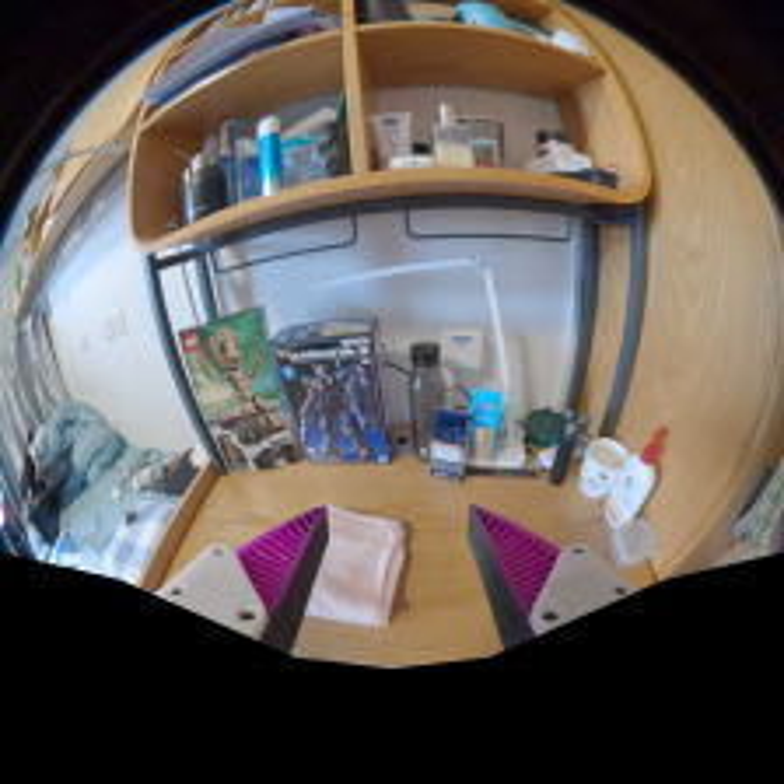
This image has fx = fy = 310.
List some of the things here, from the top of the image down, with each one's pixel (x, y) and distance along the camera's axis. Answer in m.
clear plastic container: [295, 155], 0.328 m
blue spray can: [271, 162], 0.303 m
dark gray water bottle: [208, 173], 0.306 m
blue robot model box: [327, 372], 0.547 m
dark gray water bottle: [425, 379], 0.573 m
light blue box: [488, 411], 0.554 m
white desk lamp: [509, 456], 0.613 m
white cup: [603, 460], 0.467 m
white glue bottle: [635, 481], 0.367 m
folded pink cloth: [362, 561], 0.446 m

